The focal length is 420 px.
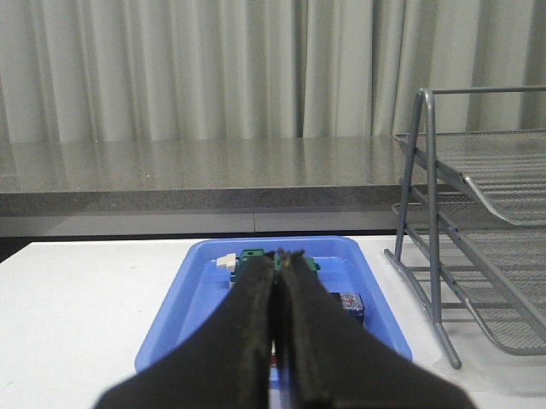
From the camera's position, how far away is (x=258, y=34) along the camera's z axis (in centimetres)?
121.5

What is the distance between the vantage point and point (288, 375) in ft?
0.265

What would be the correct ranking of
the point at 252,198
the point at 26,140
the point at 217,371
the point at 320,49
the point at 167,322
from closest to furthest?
the point at 217,371 < the point at 167,322 < the point at 252,198 < the point at 320,49 < the point at 26,140

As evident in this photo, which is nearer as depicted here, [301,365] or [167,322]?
[301,365]

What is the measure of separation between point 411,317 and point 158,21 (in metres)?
1.107

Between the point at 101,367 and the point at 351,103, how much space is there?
0.993 m

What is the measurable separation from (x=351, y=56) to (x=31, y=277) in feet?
3.124

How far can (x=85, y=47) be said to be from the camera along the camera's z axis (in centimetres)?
129.3

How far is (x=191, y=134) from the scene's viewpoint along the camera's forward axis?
4.356ft

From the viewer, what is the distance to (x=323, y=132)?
129.1 centimetres

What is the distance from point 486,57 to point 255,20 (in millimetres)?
682

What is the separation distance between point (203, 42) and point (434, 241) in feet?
3.199

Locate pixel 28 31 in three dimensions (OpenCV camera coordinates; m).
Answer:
(-0.735, -0.464, 1.264)

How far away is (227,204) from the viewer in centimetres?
77.6

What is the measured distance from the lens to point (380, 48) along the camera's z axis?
1211mm

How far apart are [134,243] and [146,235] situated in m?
0.040

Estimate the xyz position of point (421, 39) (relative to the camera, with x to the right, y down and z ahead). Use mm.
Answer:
(423, -417, 1203)

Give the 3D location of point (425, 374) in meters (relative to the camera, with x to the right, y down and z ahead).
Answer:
(0.022, 0.028, 0.061)

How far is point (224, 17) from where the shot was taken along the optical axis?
4.037ft

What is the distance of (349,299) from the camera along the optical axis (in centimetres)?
48.8

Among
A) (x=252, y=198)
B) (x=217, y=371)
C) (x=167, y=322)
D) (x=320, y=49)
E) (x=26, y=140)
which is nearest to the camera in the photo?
(x=217, y=371)

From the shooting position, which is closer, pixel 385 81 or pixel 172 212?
pixel 172 212

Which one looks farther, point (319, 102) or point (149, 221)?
point (319, 102)
